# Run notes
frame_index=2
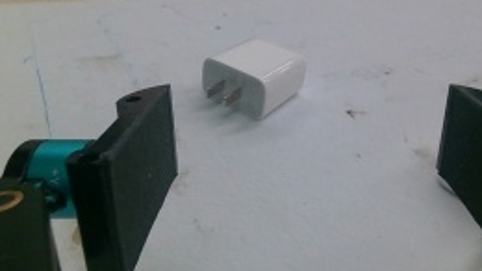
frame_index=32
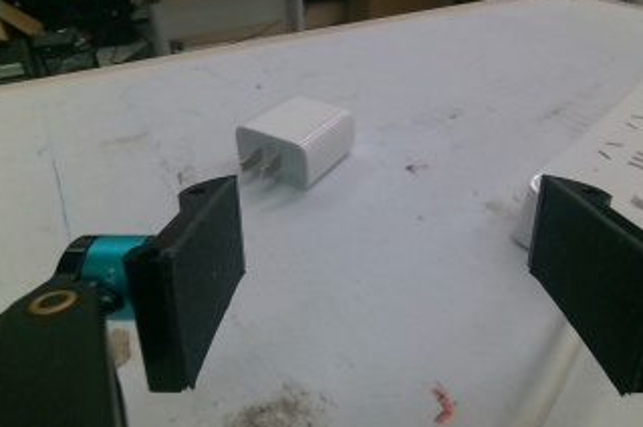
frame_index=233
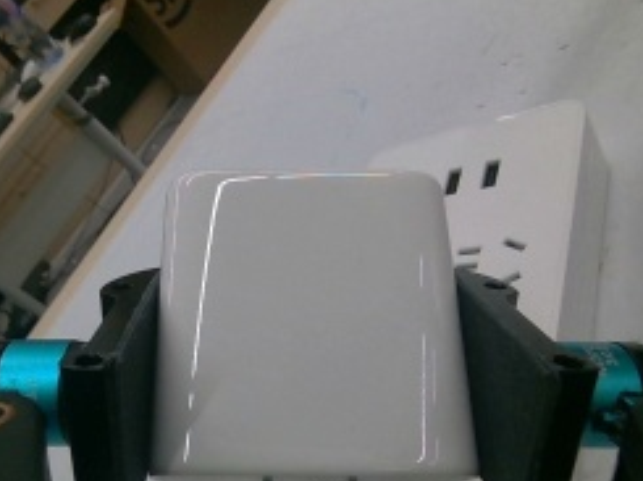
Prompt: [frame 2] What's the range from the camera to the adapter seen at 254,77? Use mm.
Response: 229 millimetres.

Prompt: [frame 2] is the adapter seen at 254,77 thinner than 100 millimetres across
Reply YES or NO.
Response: YES.

